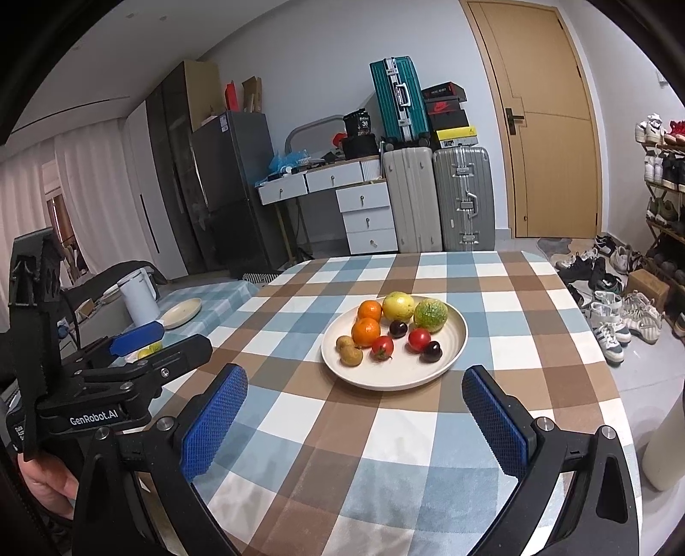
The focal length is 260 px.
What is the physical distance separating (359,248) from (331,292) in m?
1.478

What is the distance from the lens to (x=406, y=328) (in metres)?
0.384

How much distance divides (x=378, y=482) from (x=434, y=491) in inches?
2.08

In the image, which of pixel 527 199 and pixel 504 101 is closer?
pixel 504 101

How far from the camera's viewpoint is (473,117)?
1.771 meters

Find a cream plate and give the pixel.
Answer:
(454,355)

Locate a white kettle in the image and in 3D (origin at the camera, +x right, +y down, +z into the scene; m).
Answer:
(138, 300), at (-0.937, 0.018, 0.854)

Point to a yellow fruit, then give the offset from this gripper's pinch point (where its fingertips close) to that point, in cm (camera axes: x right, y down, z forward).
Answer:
[398,306], offset (6.6, -2.0, 26.6)

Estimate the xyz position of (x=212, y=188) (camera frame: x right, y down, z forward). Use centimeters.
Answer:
(-140.5, -105.9, 216.7)

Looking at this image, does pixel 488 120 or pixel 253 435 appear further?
pixel 488 120

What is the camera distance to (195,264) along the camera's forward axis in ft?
9.674

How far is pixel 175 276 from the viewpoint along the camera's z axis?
3.206 m

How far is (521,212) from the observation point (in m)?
2.094

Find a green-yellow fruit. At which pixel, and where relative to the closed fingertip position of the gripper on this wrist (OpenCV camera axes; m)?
(430,316), offset (0.106, -0.008, 0.231)

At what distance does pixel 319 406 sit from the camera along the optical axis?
0.301 meters

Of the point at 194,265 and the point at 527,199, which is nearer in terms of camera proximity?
the point at 527,199

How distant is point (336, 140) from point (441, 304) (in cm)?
205.7

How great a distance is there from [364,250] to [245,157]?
4.464ft

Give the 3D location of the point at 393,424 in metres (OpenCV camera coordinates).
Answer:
(0.042, 0.139, 0.259)

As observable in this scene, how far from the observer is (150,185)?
2.536 m

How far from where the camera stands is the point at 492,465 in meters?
0.184
